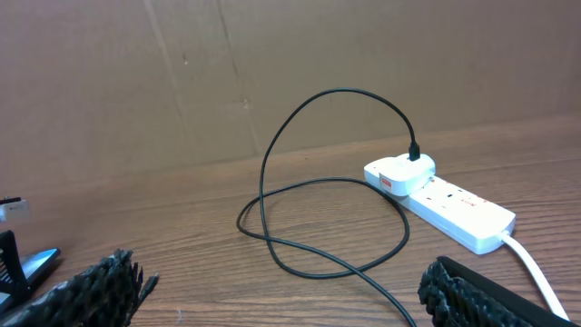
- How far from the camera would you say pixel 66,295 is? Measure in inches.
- 2.6 in, roughly.
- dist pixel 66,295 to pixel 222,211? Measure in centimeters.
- I'd say 42.1 cm.
